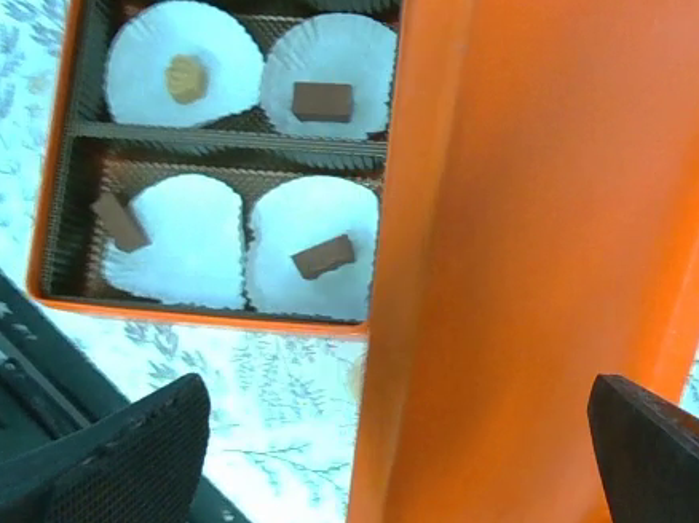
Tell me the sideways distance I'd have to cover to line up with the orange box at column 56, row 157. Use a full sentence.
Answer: The TCP must translate sideways to align with the orange box at column 56, row 157, by 20 cm left.
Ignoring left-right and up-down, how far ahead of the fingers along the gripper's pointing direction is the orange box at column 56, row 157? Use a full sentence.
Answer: Ignoring sideways offset, the orange box at column 56, row 157 is ahead of the fingertips along the tool axis by 24 cm.
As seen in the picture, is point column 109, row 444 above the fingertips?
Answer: No.
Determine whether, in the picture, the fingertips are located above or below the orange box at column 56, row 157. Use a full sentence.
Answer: In the picture, the fingertips are below the orange box at column 56, row 157.
